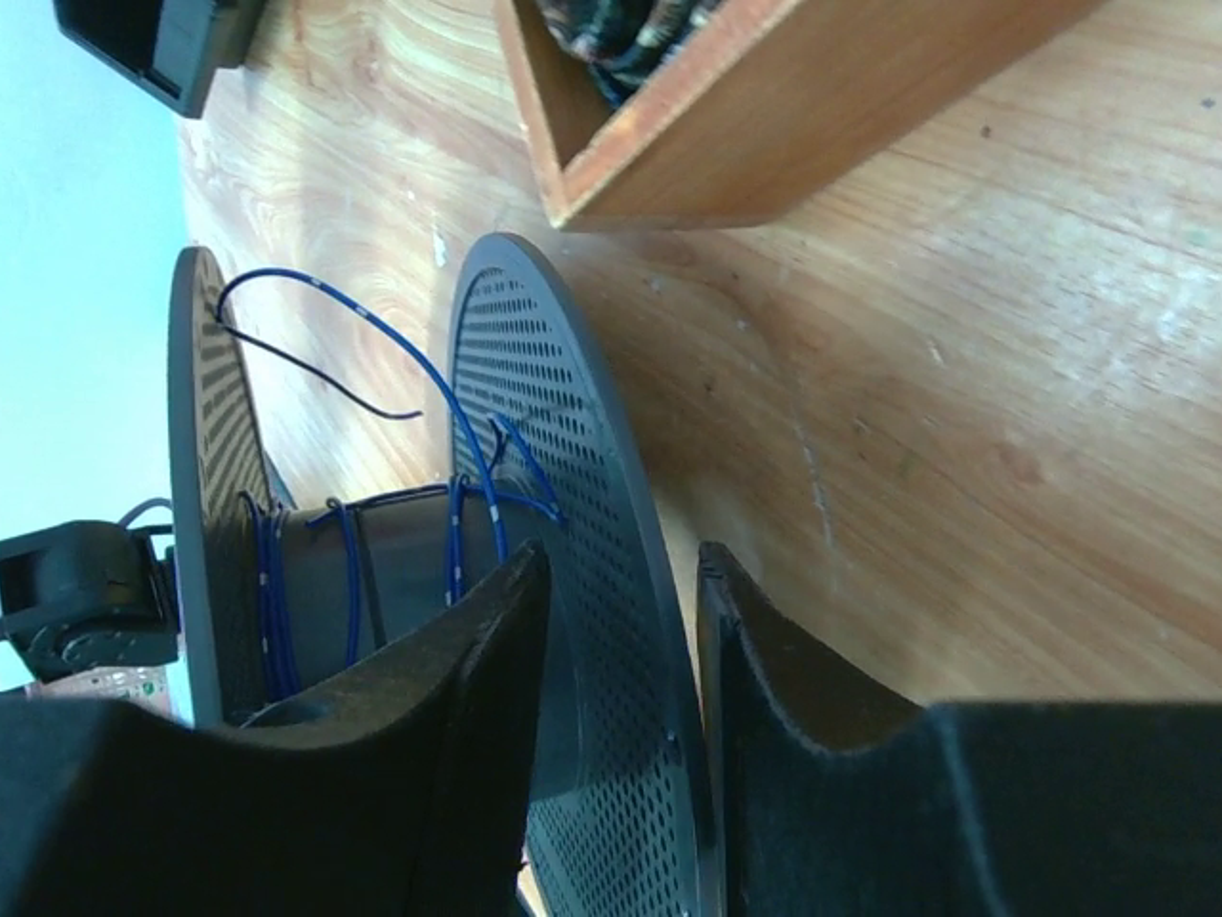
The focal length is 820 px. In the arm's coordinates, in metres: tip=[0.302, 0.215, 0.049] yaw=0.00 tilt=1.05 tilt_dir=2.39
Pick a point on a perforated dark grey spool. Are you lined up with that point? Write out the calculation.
Perforated dark grey spool: pixel (617, 835)
Spot straight below the gripper: (626, 561)
Gap right in the picture ≈ 0.002 m
Gap up in the picture ≈ -0.055 m
Picture right, in the arm's axes = (cos(yaw), sin(yaw)) = (cos(0.00), sin(0.00)) = (1.000, 0.000)
Picture up, in the arm's axes = (-sin(yaw), cos(yaw)) = (0.000, 1.000)
Move = gap right × picture right + gap up × picture up = 0.002 × (1.000, 0.000) + (-0.055) × (0.000, 1.000) = (0.002, -0.055) m
New position = tip + move = (0.302, 0.215) + (0.002, -0.055) = (0.304, 0.160) m
Distance to move = √(0.002² + (-0.055)²) = 0.055 m
Lined up (within 0.02 m)? 0.055 ≥ 0.02, so no
